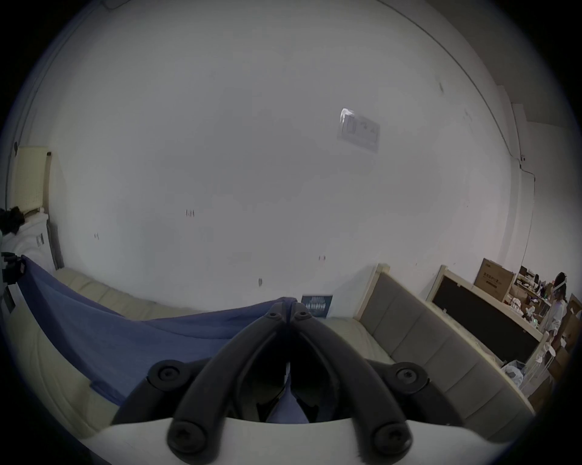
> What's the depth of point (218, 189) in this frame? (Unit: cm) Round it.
Around 65 centimeters.
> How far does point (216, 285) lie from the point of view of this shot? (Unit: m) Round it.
Its depth is about 0.74 meters.
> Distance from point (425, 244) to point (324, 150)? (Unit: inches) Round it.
approx 36 inches
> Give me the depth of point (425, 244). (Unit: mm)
It's about 945 millimeters away.
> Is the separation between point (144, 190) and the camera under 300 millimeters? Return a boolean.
False
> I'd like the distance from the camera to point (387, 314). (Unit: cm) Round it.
It's about 67 centimeters away.
